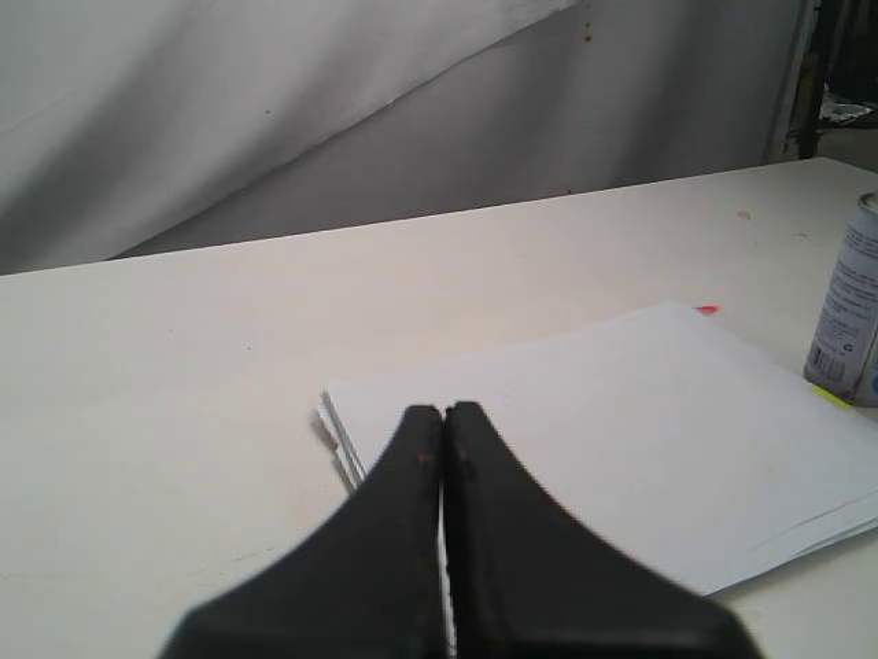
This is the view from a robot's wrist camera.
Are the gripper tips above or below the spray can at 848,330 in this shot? The gripper tips appear below the spray can at 848,330 in the shot.
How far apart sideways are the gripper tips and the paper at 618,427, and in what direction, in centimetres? The lateral move that lines the hand up with the paper at 618,427 is 11.3 centimeters right.
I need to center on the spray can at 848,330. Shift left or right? With the gripper as reference, the spray can at 848,330 sits to the right.
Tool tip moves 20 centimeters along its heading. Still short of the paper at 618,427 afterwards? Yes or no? yes
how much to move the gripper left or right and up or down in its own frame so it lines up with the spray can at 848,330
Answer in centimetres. The sideways and vertical offset from the gripper's axis to the spray can at 848,330 is 26.9 centimeters right and 10.5 centimeters down.
